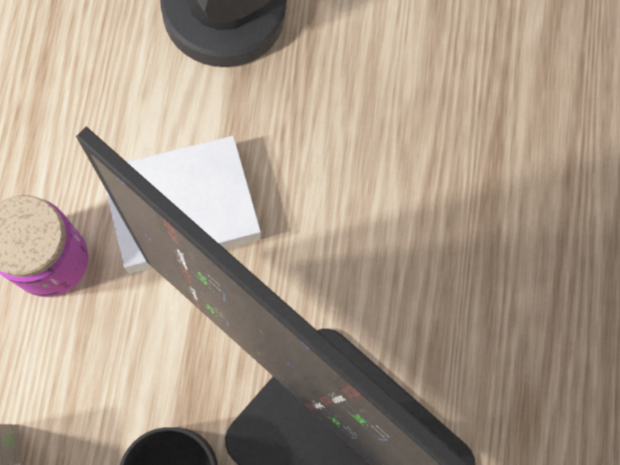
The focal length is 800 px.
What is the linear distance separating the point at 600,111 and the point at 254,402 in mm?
518

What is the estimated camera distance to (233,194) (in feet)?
2.769

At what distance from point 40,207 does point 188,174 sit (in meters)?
0.166

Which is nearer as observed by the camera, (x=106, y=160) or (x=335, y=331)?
(x=106, y=160)

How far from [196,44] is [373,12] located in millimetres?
217

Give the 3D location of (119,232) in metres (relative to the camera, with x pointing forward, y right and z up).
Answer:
(0.824, -0.197, 0.000)

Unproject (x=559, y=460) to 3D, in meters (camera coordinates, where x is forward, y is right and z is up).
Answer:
(0.842, 0.259, -0.237)

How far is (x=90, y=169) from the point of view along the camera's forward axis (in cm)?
87.5

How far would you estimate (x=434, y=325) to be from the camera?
865 mm

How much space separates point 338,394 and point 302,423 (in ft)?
1.172

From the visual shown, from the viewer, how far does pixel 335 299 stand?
0.863 meters

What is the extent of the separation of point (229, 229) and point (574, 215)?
0.387 meters

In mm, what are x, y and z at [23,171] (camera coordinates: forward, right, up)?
(868, -314, 67)

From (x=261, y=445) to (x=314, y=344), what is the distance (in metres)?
0.440

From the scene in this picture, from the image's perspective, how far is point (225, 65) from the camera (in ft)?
2.974

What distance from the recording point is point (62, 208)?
2.828 feet

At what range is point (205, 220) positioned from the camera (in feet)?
2.738

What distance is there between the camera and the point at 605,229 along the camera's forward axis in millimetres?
908

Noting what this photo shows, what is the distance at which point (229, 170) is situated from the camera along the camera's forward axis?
33.46 inches
